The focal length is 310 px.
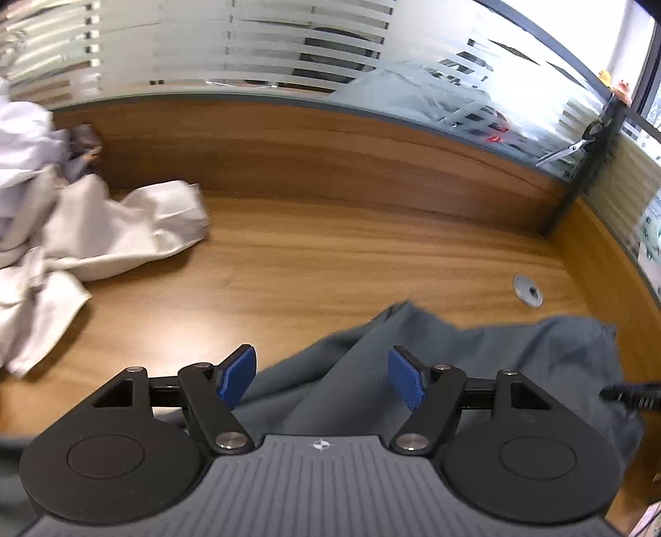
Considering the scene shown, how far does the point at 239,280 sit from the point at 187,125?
0.664 feet

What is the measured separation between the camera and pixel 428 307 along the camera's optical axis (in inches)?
13.19

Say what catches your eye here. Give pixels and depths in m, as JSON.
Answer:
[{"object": "dark grey garment", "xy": [475, 364], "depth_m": 0.271}, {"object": "wooden desk", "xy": [331, 264], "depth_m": 0.344}]

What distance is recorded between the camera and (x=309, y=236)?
367 mm

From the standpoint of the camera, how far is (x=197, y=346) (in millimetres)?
245

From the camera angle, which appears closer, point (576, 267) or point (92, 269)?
point (92, 269)

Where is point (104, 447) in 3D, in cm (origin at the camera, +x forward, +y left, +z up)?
(4.7, 4.9, -3.8)

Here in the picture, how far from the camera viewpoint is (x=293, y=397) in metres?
0.21

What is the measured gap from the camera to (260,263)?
32.4cm

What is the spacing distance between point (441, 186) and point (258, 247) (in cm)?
27.8

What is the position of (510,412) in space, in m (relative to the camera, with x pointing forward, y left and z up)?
(0.066, -0.048, -0.036)

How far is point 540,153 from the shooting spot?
15.36 inches

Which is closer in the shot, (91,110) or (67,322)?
(67,322)

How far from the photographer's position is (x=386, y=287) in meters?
0.34

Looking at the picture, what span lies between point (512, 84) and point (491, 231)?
0.26m

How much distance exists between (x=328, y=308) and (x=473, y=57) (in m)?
0.36

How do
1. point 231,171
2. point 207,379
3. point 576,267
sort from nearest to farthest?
point 207,379, point 231,171, point 576,267

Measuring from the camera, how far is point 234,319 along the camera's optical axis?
10.73 inches
